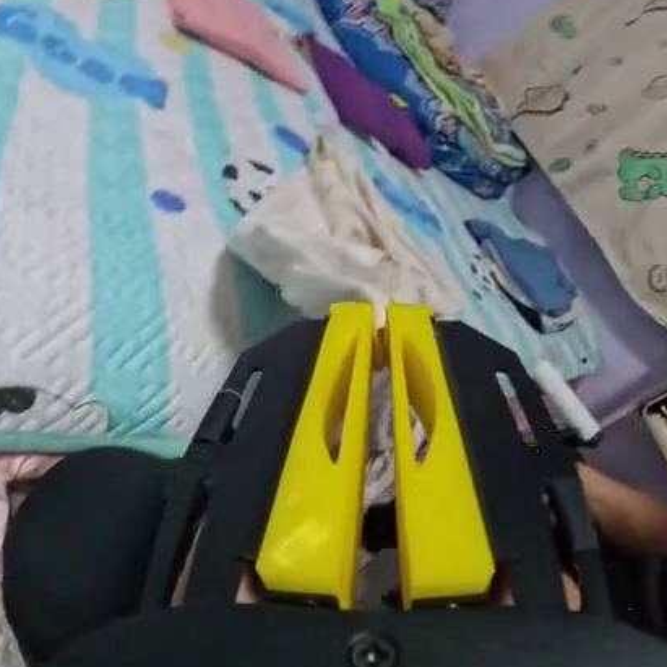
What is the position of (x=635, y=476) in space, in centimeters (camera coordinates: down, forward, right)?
(53.2, 135.6, 106.0)

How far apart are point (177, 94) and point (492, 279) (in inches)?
45.09

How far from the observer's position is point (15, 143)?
0.405m

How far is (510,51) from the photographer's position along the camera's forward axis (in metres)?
1.963

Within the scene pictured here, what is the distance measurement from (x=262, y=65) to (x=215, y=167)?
1.696 ft

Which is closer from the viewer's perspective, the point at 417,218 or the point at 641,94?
the point at 417,218

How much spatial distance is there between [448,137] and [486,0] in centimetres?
137.3

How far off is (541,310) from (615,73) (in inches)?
49.40

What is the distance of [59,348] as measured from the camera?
0.362m

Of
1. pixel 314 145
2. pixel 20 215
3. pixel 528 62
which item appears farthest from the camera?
pixel 528 62

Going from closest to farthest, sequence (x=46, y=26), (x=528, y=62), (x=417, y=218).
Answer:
1. (x=46, y=26)
2. (x=417, y=218)
3. (x=528, y=62)

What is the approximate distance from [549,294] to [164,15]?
4.715 feet

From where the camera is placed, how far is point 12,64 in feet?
1.475

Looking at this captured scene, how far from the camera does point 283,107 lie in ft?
3.246

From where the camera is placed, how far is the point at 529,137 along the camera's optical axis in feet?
6.205

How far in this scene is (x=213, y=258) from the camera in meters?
0.548

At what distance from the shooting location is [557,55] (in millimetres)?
1792

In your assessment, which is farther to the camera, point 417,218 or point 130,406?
point 417,218

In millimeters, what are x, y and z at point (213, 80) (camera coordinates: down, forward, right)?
(-507, 826, -256)

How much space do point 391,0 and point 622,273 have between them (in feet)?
5.513

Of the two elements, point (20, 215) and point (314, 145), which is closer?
point (20, 215)

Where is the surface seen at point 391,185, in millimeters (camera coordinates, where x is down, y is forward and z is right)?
(-415, 1227, 160)

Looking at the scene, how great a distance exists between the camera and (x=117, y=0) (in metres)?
0.716
